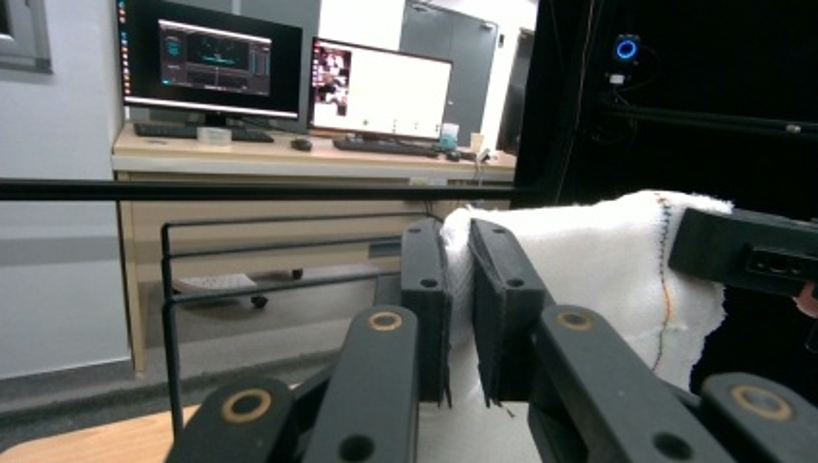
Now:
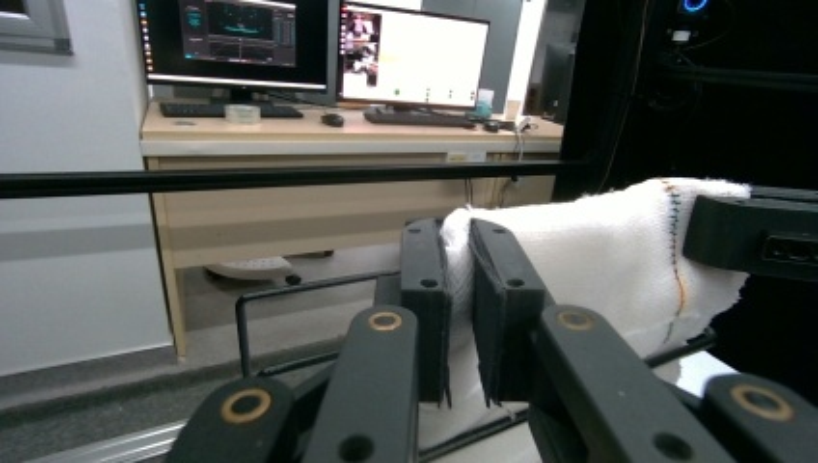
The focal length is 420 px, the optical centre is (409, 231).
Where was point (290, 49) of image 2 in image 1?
[264, 79]
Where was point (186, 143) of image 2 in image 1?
[156, 160]
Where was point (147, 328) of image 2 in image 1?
[105, 342]
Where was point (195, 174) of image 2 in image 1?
[162, 185]
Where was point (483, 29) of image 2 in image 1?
[446, 68]
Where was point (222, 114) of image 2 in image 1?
[194, 136]
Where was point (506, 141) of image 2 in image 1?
[466, 170]
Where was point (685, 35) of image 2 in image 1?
[620, 78]
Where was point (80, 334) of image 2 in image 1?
[34, 346]
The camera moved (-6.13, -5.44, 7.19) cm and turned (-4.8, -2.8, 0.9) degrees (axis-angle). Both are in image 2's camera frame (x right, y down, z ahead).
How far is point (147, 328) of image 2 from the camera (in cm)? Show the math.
Match in image 1: (105, 342)
Lens distortion: small
With the camera's turn undone = (105, 342) rotated by (4.8, 2.8, -0.9) degrees = (142, 306)
Parallax in y = 306 - 328 = -22 px
Pixels from centre = 306 - 231 = 75 px
Depth = (focal length * move down - pixels from centre * move ahead) / parallax = (420 * (-5.44) - 75 * 7.19) / (-22) = (-2284.8 - 539.25) / (-22) = -2824.05 / (-22) = 128.4 cm
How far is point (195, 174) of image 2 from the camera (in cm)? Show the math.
Match in image 1: (162, 185)
Lens distortion: small
With the camera's turn undone = (162, 185) rotated by (4.8, 2.8, -0.9) degrees = (185, 154)
Parallax in y = 154 - 174 = -20 px
Pixels from centre = 154 - 231 = -77 px
Depth = (focal length * move down - pixels from centre * move ahead) / parallax = (420 * (-5.44) - (-77) * 7.19) / (-20) = (-2284.8 - (-553.63)) / (-20) = -1731.17 / (-20) = 86.6 cm
